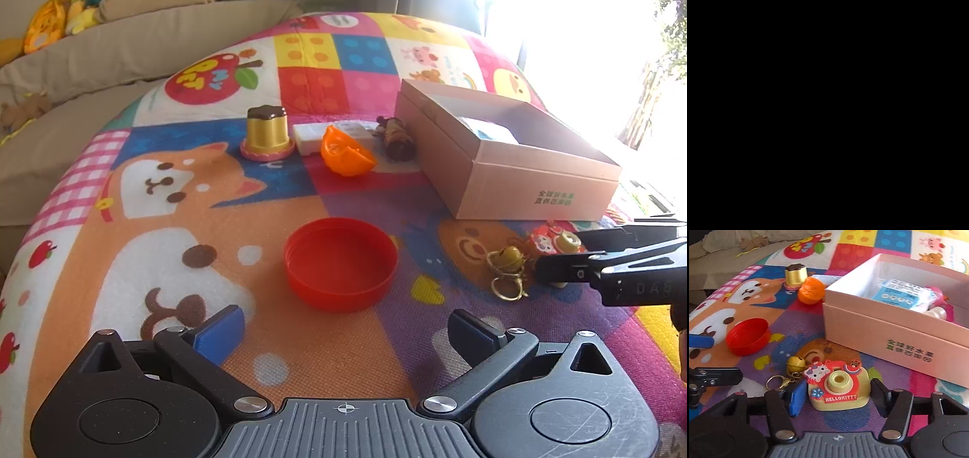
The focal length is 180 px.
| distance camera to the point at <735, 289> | 37 cm. |
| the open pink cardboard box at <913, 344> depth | 16 cm. |
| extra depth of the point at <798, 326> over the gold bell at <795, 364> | 6 cm. |
